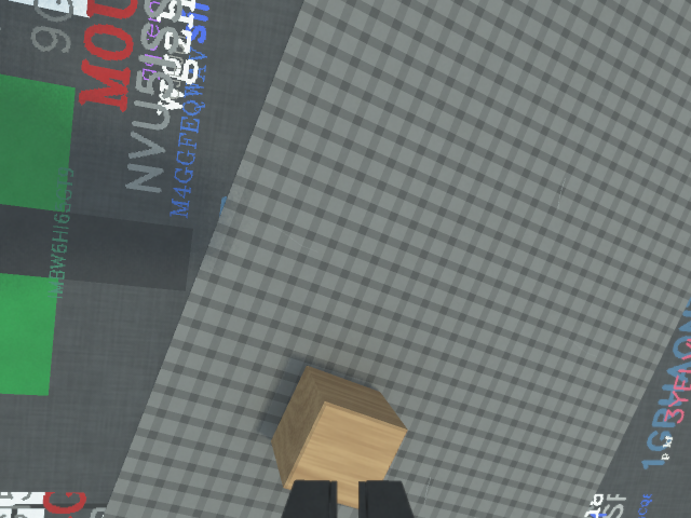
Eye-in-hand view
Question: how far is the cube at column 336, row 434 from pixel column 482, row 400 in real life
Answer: Approximately 8.9 cm.

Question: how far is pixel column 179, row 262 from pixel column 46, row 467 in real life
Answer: Approximately 9.7 cm.

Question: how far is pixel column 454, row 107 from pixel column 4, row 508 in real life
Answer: Approximately 24.1 cm.

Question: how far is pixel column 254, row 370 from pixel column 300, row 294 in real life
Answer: Approximately 3.8 cm.

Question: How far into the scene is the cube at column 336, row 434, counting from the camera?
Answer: Approximately 21.7 cm.

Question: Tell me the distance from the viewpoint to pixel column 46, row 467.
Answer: Approximately 22.9 cm.

